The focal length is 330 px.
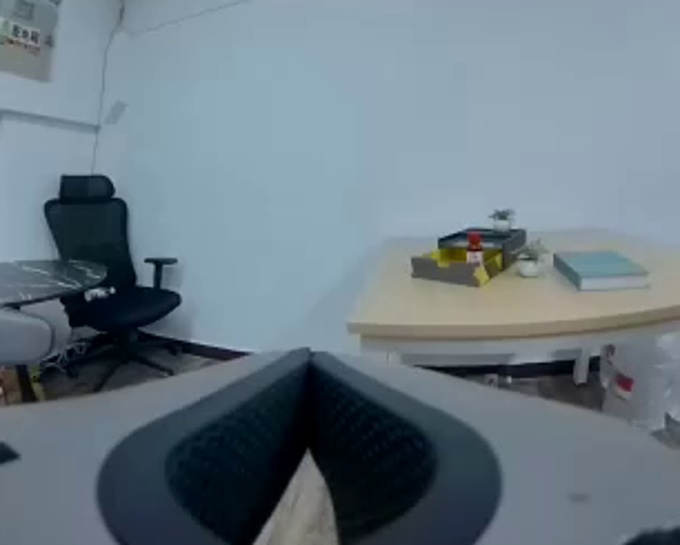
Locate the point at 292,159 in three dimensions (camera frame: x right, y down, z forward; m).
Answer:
(-0.249, -0.588, 1.668)

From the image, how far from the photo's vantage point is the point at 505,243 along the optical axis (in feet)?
3.055

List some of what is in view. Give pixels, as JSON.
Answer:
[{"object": "box", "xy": [478, 259]}]

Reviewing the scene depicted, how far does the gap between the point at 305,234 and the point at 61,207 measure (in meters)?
1.444

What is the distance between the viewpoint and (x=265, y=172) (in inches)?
67.51

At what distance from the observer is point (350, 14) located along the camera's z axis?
1.417m

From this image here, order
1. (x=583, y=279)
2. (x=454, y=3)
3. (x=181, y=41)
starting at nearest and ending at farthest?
(x=583, y=279) < (x=454, y=3) < (x=181, y=41)

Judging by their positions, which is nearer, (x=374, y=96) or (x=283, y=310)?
(x=374, y=96)

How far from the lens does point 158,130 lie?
179.3cm

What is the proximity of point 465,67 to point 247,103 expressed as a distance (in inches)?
46.59

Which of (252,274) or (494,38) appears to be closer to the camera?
(494,38)

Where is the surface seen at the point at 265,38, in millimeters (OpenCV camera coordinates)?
(-407, -1286, 1529)

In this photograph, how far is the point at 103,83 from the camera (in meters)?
1.697

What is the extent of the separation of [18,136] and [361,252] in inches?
79.81

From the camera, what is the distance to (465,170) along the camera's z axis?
4.980 ft

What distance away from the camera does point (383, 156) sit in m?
1.576

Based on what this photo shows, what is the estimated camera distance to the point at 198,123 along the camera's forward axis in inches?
68.00

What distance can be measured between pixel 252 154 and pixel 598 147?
1806 mm
